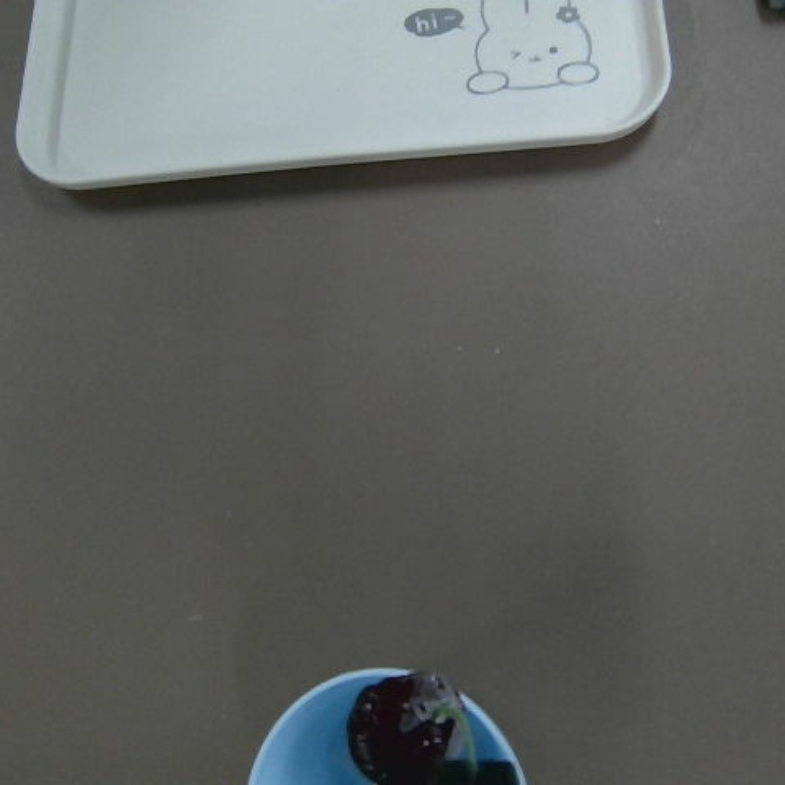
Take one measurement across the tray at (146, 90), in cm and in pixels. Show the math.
True size ~ 31.0 cm
Opposite edges: (22, 94), (663, 94)
Size in pixels = 663 - 22 = 641 px
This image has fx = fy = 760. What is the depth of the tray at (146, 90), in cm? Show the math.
Distance = focal length * true size / size in pixels = 760 * 31.0 / 641 = 36.8 cm
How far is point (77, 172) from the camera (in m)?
0.365
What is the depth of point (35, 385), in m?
0.341
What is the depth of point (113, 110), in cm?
37.4
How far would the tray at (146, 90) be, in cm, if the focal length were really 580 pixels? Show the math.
Distance = focal length * true size / size in pixels = 580 * 31.0 / 641 = 28.0 cm
